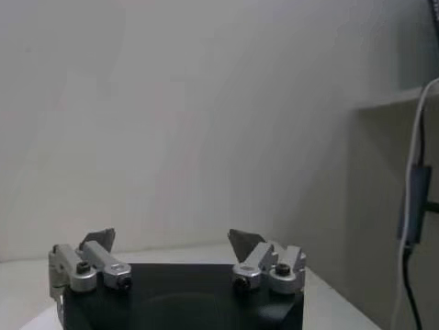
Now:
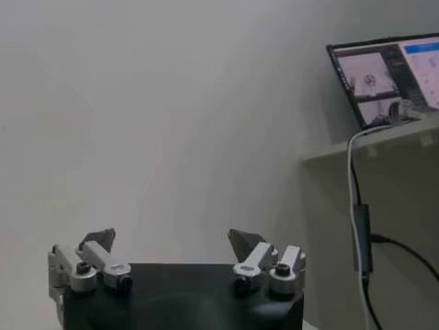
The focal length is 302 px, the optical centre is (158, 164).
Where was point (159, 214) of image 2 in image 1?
[185, 155]
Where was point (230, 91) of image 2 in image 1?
[283, 20]
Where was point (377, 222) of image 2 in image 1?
[438, 188]
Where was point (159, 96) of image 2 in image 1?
[197, 23]
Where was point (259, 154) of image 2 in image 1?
[306, 98]
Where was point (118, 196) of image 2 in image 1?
[143, 132]
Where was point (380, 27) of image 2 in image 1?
out of view
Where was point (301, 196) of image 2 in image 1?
[349, 150]
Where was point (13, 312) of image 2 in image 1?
[38, 234]
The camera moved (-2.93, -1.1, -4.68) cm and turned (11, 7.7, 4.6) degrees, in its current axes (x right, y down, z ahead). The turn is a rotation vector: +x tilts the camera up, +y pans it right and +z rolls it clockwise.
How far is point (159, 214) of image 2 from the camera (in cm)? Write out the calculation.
In image 1: (185, 155)
Lens distortion: small
Without the rotation = (185, 155) rotated by (-11, -7.7, -4.6) degrees = (146, 213)
Shift in x = 146 - 159 = -13 px
Pixels from centre = 146 - 158 = -12 px
Depth = (focal length * move right - pixels from centre * move ahead) / shift = (302 * (-2.93) - (-12) * (-4.68)) / (-13) = (-884.86 - 56.16) / (-13) = -941.02 / (-13) = 72.4 cm
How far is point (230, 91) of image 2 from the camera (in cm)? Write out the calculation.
In image 1: (283, 20)
Lens distortion: small
Without the rotation = (283, 20) rotated by (-11, -7.7, -4.6) degrees = (223, 83)
Shift in y = 83 - 91 = -8 px, too small to triangulate
Estimated depth ≈ 78.4 cm
